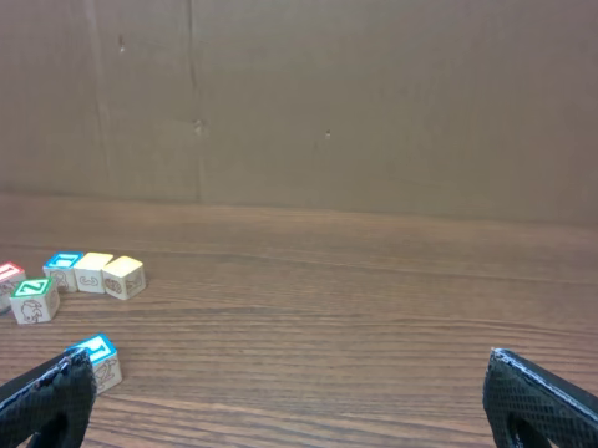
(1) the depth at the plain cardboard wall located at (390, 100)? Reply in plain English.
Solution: I'd say 56.1 cm.
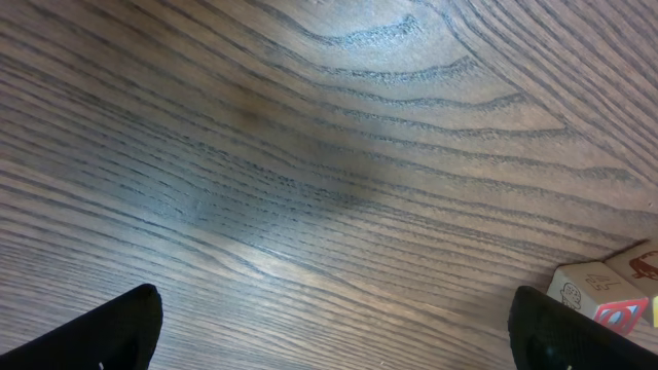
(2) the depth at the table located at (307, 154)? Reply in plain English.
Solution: I'd say 14.5 cm.
